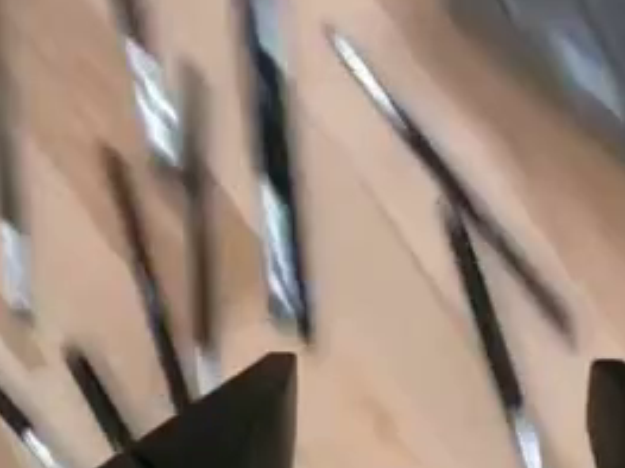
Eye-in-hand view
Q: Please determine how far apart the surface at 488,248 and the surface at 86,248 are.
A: About 14.9 cm
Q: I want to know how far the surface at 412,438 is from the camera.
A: About 28.3 cm
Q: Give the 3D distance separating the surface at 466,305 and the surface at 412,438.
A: About 5.4 cm
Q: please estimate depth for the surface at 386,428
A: About 28.3 cm
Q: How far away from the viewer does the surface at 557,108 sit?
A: About 28.3 cm
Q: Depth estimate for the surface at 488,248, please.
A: About 28.3 cm
